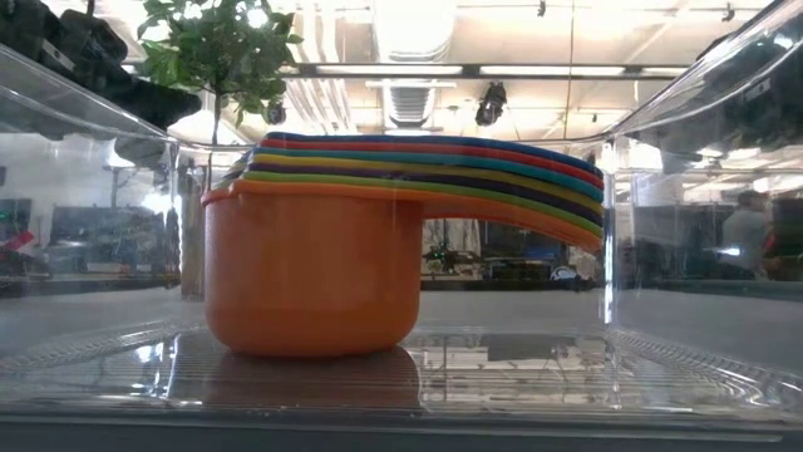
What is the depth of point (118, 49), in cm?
41.3
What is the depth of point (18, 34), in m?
0.29
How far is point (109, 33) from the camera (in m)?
0.40
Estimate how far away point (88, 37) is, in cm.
37.4
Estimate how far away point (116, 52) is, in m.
0.41
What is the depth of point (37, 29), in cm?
29.4
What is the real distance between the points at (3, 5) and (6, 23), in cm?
1.5
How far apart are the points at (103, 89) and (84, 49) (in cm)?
6.3
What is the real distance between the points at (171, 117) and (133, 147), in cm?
9.2
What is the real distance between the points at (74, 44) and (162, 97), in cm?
8.7
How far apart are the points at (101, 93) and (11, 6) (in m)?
0.13
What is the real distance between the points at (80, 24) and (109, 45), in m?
0.03
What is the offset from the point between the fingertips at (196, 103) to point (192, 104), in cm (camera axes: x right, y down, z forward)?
-0.1, 0.3, -0.6
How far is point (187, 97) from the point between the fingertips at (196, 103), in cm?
0.9
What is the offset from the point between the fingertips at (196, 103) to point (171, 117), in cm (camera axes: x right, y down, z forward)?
-2.2, 1.4, -0.4
